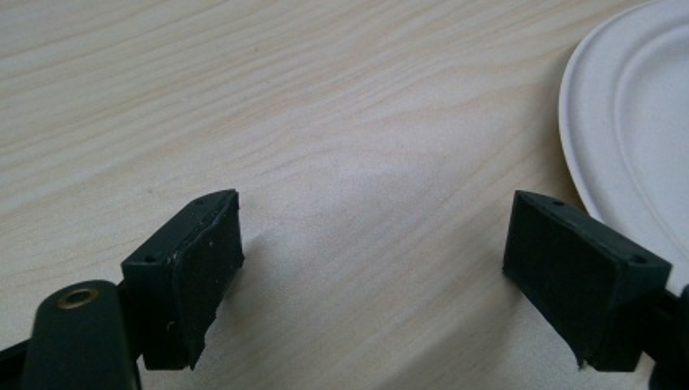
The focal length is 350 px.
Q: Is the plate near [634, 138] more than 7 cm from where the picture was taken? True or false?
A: true
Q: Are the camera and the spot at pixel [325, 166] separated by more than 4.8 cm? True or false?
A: true
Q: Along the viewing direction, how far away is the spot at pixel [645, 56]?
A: Around 14.2 cm.
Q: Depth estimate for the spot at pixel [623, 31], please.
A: 13.8 cm.
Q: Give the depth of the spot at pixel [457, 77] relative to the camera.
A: 14.1 cm.
